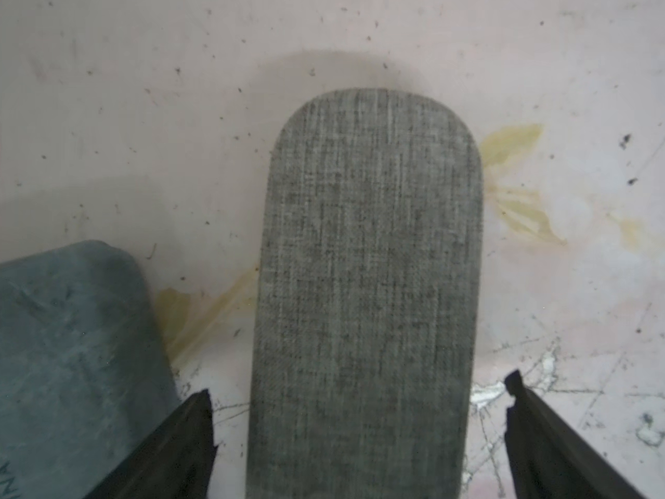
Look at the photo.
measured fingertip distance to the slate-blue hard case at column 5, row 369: 0.095m
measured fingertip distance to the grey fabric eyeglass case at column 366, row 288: 0.033m
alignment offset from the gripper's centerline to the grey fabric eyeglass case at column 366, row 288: right: 0.001m, up: 0.032m
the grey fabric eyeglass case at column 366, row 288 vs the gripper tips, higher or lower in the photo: higher
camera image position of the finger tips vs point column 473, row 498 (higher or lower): higher
